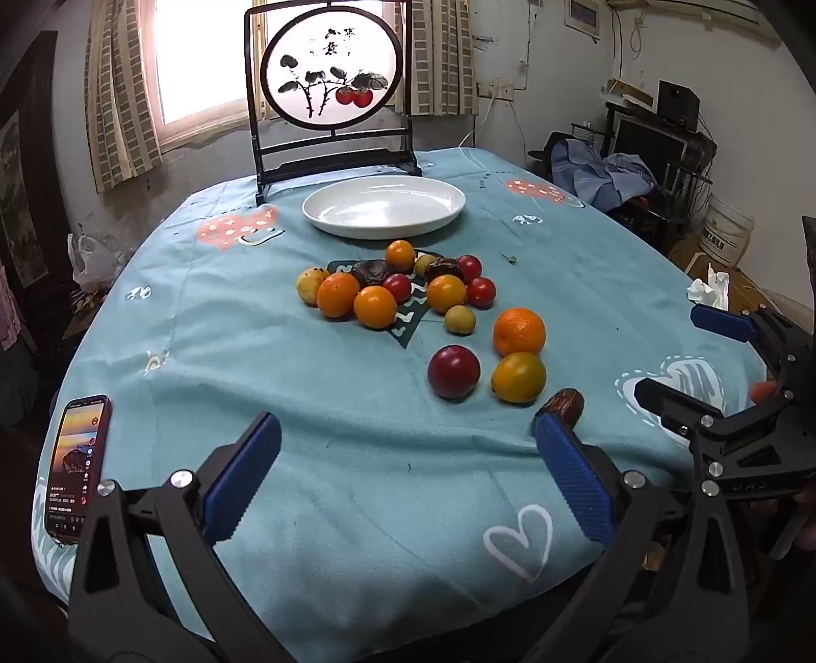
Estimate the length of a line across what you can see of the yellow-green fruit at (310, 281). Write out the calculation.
Actual span ~ 3.7 cm
Endpoints: (303, 300), (317, 267)
Apparent span = sqrt((317 - 303)**2 + (300 - 267)**2) = 36 px
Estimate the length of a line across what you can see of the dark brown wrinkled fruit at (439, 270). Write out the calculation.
Actual span ~ 3.6 cm
Endpoints: (424, 271), (461, 269)
Apparent span = sqrt((461 - 424)**2 + (271 - 269)**2) = 37 px
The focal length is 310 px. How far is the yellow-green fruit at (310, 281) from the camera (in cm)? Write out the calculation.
Depth = focal length * actual span / apparent span = 310 * 3.7 / 36 = 31.9 cm
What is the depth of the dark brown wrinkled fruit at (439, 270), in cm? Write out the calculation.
Depth = focal length * actual span / apparent span = 310 * 3.6 / 37 = 30.2 cm
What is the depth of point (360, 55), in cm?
46.1
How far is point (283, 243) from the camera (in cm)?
41.3
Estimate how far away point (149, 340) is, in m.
0.26
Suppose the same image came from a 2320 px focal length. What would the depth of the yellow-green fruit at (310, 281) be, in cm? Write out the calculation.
Depth = focal length * actual span / apparent span = 2320 * 3.7 / 36 = 238.4 cm
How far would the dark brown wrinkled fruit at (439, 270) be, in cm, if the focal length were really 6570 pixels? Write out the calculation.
Depth = focal length * actual span / apparent span = 6570 * 3.6 / 37 = 639.2 cm
